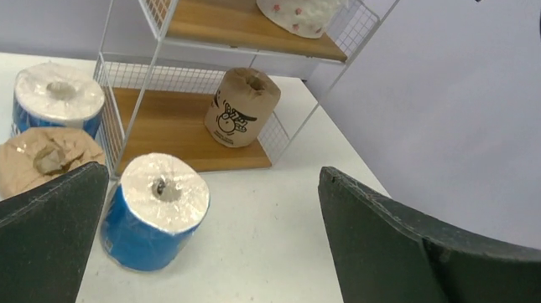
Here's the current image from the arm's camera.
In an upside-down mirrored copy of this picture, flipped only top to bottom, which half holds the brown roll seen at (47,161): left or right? left
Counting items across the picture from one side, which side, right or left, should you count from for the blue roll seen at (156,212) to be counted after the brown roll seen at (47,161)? left
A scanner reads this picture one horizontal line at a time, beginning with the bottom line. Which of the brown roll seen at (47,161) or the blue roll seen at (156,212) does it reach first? the blue roll
